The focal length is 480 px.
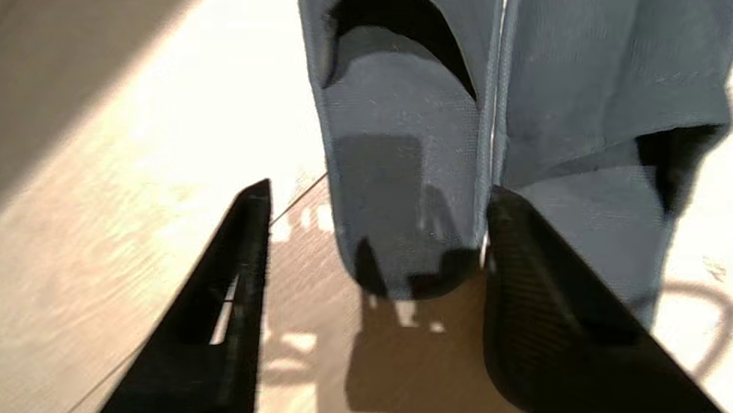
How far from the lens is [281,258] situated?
26.6 centimetres

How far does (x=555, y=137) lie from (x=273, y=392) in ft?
0.67

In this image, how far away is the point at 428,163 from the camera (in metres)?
0.25

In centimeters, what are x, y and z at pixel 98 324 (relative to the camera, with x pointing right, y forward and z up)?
(-15.8, 27.6, -7.0)

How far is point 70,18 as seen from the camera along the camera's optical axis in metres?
0.26

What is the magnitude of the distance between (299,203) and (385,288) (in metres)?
0.07

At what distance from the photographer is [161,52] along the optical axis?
0.26m

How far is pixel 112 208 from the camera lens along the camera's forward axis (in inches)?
10.61

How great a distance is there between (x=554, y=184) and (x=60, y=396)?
0.31 metres

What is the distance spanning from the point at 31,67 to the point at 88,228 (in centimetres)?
9.6

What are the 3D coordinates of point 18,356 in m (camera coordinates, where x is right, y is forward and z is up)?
(-0.212, 0.281, -0.091)

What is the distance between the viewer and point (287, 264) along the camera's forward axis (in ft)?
0.87

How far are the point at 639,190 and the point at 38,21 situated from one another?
0.33 m

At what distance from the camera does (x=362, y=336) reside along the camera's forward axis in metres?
0.27

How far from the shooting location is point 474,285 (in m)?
0.26

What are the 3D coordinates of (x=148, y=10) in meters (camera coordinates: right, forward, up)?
(-0.119, 0.258, 0.107)

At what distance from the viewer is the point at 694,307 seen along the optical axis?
0.25 m

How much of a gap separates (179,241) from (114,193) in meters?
0.05
